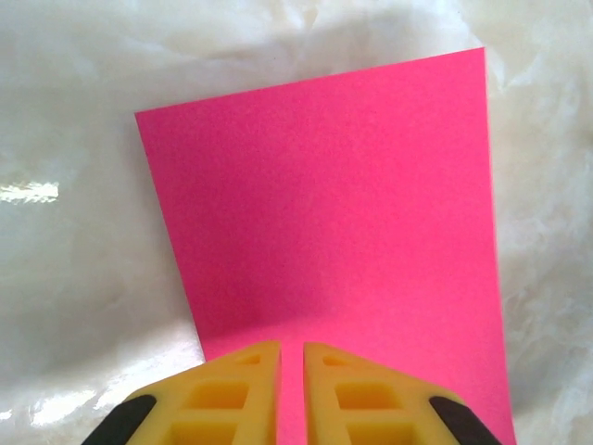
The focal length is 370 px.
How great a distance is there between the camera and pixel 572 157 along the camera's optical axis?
17.0 cm

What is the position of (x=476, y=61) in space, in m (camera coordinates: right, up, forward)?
(0.046, 0.041, 0.090)

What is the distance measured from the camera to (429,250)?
0.326 feet

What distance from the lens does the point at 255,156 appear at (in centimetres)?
8.1

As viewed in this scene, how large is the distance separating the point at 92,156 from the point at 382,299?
83 millimetres

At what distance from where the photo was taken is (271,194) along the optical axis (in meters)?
0.09

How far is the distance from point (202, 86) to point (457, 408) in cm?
9.2

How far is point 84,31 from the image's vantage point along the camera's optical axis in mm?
84

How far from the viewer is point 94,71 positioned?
86 millimetres

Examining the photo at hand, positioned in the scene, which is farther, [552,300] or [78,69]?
[552,300]

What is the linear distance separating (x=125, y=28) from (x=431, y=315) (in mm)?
111

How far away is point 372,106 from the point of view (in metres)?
0.09

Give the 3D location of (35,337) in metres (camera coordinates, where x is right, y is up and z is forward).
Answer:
(-0.064, -0.028, 0.090)

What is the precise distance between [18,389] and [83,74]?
0.261 ft

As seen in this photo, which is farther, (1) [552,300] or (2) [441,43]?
(1) [552,300]

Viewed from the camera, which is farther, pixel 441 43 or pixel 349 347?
pixel 441 43

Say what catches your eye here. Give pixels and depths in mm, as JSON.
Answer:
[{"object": "flat sheet", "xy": [323, 204], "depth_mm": 88}]

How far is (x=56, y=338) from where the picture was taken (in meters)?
0.09
